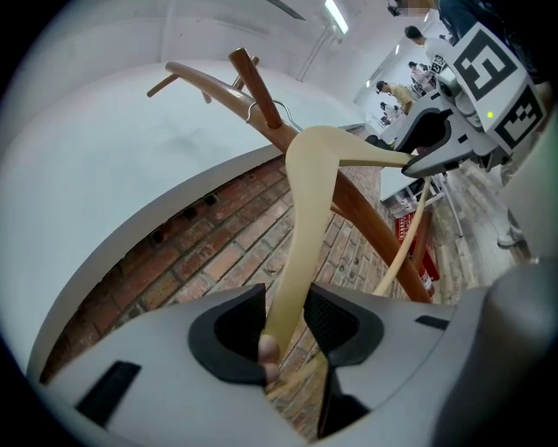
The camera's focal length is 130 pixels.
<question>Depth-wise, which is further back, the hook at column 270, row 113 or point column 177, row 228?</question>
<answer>Point column 177, row 228, I'd say.</answer>
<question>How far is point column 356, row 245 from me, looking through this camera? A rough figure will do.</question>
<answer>The depth is 58 cm.</answer>
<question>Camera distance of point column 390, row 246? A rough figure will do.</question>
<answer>13 cm from the camera.</answer>
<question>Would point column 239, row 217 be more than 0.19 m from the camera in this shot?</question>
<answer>yes</answer>
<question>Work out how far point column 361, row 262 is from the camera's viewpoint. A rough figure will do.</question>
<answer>Depth: 54 cm.</answer>
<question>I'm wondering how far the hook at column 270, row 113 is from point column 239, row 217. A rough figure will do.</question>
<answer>Straight line: 33 cm.</answer>
